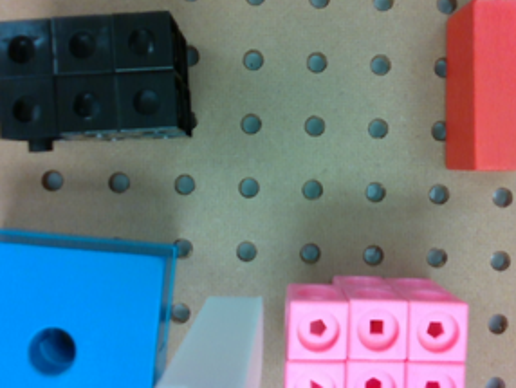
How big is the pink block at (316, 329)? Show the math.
Real size ~ 2.5 cm
Opposite edges: (316, 286), (316, 358)
Apparent size = 358 - 286 = 72 px
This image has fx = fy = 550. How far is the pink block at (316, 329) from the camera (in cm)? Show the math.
Depth = focal length * real size / apparent size = 550 * 2.5 / 72 = 19.1 cm
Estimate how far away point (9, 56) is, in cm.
17.8
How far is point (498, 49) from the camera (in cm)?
19.3
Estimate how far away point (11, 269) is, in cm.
18.7
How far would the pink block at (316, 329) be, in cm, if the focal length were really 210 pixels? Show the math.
Depth = focal length * real size / apparent size = 210 * 2.5 / 72 = 7.3 cm
